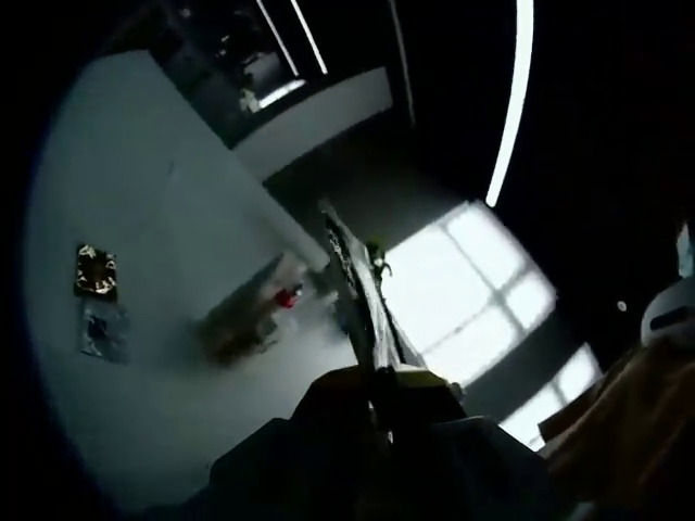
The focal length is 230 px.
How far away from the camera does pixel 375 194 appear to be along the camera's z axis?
2.937 meters

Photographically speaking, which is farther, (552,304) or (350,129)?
(350,129)

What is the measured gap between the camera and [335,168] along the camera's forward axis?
10.265 feet

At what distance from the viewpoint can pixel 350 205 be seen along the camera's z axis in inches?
115.39

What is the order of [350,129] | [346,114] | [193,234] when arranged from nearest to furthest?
1. [193,234]
2. [346,114]
3. [350,129]

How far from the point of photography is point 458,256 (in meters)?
2.558

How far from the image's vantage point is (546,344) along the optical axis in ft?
6.351

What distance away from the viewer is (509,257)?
2.413 m

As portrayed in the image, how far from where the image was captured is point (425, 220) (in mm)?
2733

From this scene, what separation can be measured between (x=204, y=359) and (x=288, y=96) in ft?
10.011

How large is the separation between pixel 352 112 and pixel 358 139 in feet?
2.691

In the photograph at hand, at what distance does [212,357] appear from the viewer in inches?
9.61

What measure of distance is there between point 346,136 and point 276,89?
91.54 inches

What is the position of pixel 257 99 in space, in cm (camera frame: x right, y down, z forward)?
(-230.4, -344.5, 336.6)

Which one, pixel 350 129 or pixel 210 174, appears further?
pixel 350 129

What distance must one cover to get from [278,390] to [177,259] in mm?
277

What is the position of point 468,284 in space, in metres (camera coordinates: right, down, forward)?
(1.104, 0.199, 2.419)
